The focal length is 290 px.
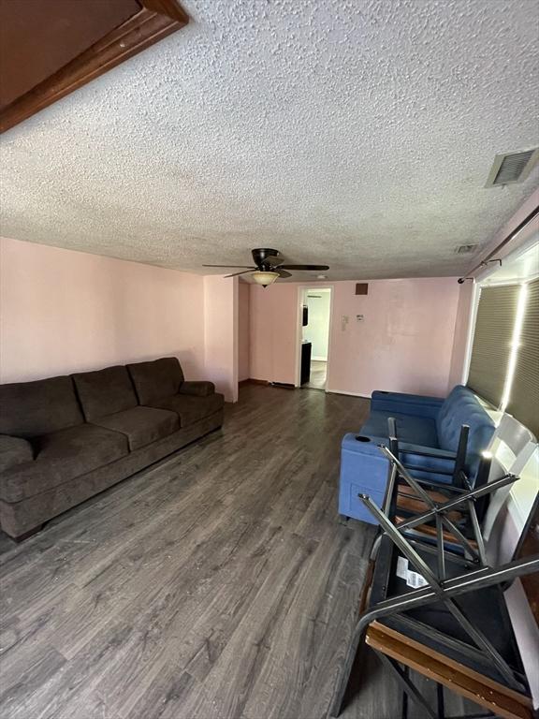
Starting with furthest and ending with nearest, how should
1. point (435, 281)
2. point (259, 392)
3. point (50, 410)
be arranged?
point (259, 392) > point (435, 281) > point (50, 410)

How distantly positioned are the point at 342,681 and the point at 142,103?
216 centimetres

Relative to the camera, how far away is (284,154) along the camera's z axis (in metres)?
1.17

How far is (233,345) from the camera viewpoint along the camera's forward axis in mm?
4824

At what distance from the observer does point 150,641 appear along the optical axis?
137cm

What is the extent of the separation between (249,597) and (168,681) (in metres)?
0.49

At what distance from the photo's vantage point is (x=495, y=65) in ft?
2.41

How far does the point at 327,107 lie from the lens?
0.89 meters

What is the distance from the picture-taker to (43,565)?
1.77 m

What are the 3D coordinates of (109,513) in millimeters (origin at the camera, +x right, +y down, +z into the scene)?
(-1244, 1201, 2236)

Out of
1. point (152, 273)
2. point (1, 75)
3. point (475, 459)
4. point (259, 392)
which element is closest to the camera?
point (1, 75)

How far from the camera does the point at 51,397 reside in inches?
104

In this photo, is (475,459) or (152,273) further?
(152,273)

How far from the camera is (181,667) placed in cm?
127

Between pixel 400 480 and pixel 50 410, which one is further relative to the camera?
pixel 50 410

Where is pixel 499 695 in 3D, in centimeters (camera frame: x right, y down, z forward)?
(68, 99, 85)

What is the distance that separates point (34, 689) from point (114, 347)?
119 inches

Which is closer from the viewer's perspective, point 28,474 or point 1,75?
point 1,75

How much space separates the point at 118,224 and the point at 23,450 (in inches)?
69.5

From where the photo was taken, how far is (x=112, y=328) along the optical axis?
3.57 m

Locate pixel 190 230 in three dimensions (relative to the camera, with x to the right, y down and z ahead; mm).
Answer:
(-621, -1010, 2250)

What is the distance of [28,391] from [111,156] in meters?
2.29

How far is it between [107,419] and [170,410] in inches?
24.5
